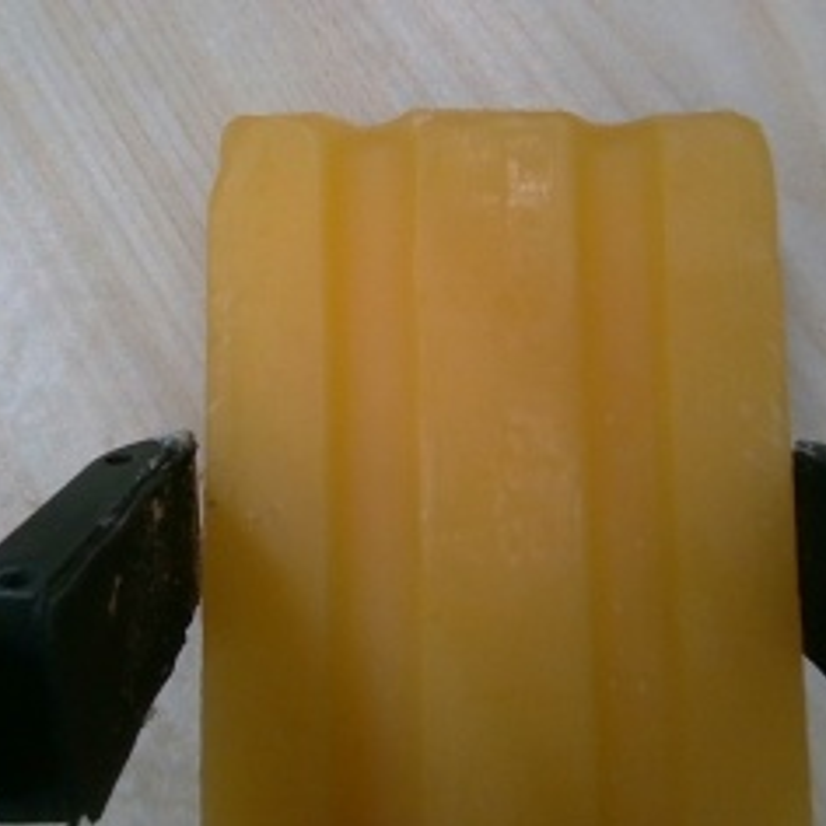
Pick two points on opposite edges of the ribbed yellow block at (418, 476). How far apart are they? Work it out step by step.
Actual size ≈ 5.9 cm
Edge pixels: (208, 476), (789, 476)
Apparent size = 789 − 208 = 581 px
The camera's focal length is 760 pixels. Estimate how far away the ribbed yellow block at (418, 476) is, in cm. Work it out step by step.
Distance = focal length × actual size ÷ apparent size = 760 × 5.9 ÷ 581 = 7.7 cm
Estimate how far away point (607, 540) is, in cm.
7.6
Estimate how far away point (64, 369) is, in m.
0.122
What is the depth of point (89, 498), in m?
0.076
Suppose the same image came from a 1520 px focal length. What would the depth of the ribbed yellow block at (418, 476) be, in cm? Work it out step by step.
Distance = focal length × actual size ÷ apparent size = 1520 × 5.9 ÷ 581 = 15.4 cm
